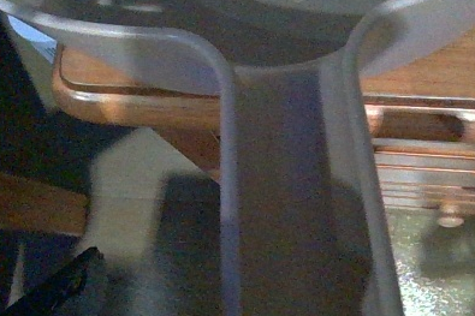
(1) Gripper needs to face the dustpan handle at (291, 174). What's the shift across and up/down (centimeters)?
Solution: 0.1 to the left, then 1.9 up
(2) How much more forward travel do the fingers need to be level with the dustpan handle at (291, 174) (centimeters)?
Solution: 0.8
